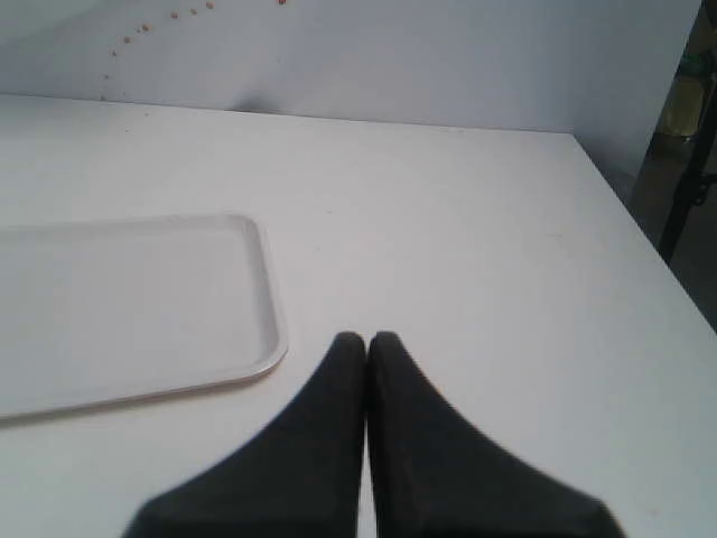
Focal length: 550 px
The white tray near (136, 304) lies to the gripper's left.
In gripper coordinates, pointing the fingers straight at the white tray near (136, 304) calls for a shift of 6.1 in to the left and 4.0 in down.
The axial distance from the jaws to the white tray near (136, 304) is 9.9 in.
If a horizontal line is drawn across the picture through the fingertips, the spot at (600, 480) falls below it.
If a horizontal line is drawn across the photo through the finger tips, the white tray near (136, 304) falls above it.
